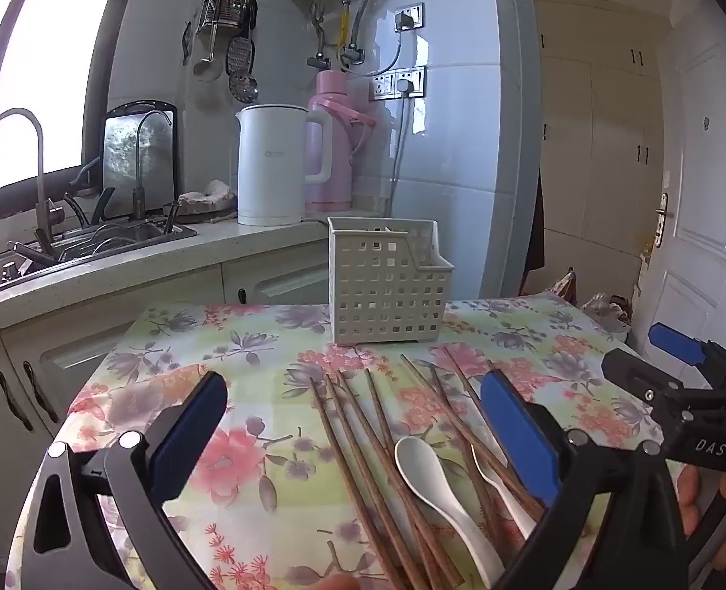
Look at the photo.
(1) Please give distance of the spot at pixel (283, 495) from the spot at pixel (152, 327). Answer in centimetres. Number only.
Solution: 32.6
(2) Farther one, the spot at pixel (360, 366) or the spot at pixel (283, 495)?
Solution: spot at pixel (360, 366)
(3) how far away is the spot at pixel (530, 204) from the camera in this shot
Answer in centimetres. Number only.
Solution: 74.0
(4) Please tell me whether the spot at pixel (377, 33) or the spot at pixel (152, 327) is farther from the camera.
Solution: spot at pixel (377, 33)
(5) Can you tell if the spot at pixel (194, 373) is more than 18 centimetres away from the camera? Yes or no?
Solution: Yes.
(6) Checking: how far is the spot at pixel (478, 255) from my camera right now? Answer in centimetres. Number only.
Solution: 68.0
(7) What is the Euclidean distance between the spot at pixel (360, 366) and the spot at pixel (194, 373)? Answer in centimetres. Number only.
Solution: 19.3
